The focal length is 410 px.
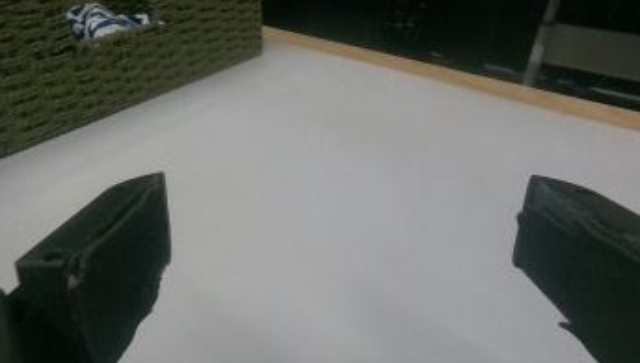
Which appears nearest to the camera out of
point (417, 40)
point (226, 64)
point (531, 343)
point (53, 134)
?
point (531, 343)

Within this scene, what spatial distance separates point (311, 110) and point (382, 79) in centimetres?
11.1

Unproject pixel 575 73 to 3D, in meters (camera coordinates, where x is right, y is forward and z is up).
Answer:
(0.980, 1.582, 0.415)

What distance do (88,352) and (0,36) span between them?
1.100 ft

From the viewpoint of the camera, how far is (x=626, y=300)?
68 millimetres

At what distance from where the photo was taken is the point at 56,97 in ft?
1.101

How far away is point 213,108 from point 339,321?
0.262 meters

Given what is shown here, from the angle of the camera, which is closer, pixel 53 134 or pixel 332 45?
pixel 53 134

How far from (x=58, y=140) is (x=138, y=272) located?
1.108ft

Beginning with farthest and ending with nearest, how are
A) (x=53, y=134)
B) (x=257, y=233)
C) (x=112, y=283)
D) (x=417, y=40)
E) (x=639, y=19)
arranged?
(x=417, y=40) > (x=639, y=19) > (x=53, y=134) > (x=257, y=233) > (x=112, y=283)

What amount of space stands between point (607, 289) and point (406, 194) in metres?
0.222

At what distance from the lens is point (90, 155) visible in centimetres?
32.7

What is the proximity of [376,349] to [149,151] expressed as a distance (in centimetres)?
24.2

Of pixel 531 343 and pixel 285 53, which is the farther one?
pixel 285 53

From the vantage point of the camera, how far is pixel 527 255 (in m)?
0.091

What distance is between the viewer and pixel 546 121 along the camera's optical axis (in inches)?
14.96

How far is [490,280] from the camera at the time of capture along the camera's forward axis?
23.2 centimetres

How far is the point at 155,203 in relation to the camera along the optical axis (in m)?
0.082

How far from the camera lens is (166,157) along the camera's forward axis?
32.7cm

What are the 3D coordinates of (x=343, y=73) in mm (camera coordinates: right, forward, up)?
(27, 470, 126)

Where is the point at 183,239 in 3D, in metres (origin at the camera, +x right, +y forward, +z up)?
(-0.087, 0.254, -0.037)

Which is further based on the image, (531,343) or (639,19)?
(639,19)

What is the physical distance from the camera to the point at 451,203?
0.932 feet
